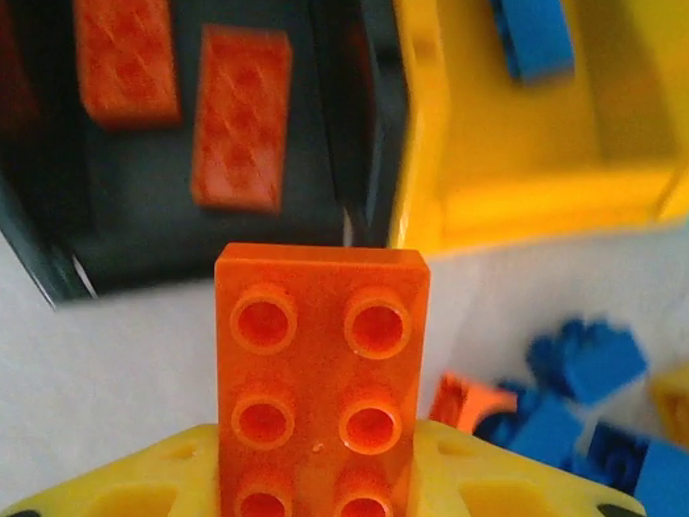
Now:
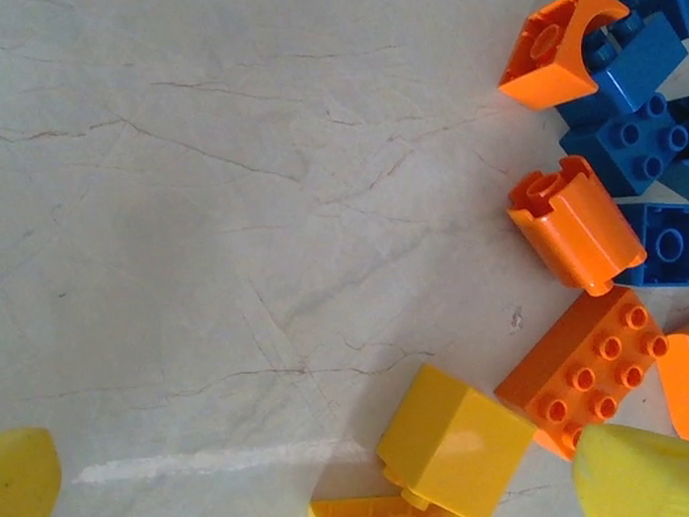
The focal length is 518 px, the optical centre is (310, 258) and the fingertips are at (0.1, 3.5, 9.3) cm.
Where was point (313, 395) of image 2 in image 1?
out of view
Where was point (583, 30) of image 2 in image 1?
[474, 419]
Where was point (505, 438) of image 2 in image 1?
out of view
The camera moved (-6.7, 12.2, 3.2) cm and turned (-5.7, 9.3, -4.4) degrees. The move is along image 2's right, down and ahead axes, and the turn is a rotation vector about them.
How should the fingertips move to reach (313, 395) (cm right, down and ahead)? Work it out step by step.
Match in image 1: out of view, so can't triangulate
Depth by eye ≈ 18.5 cm
Right of the camera = (x − centre x) × depth / focal length = (313 − 310) × 18.5 / 518 = 0.1 cm
Down from the camera = (y − centre y) × depth / focal length = (395 − 258) × 18.5 / 518 = 4.9 cm
From the fingertips = (right, down, depth) − fingertips = (0.1, 4.9, 18.5) − (0.1, 3.5, 9.3) = (0.0, 1.4, 9.2) cm
Is that point where the fingertips would close? no
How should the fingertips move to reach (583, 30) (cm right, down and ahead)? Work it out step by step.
Match in image 1: (474, 419)
Lens distortion: small
Corrected for the turn = (474, 419) rotated by (5.7, -9.3, 4.4) degrees = (372, 368)
Parallax in y = 368 − 30 = 338 px
Pixels from centre = 368 − 258 = 110 px
Depth = (focal length × move down − pixels from centre × move ahead) / parallax = (518 × 12.2 − 110 × 3.2) / 338 = (6319.6 − 352) / 338 = 5967.6 / 338 = 17.7 cm
Right of the camera = (x − centre x) × depth / focal length = (583 − 310) × 17.7 / 518 = 9.3 cm
Down from the camera = (y − centre y) × depth / focal length = (30 − 258) × 17.7 / 518 = -7.8 cm
From the fingertips = (right, down, depth) − fingertips = (9.3, -7.8, 17.7) − (0.1, 3.5, 9.3) = (9.2, -11.3, 8.4) cm
Is that point where the fingertips would close? no
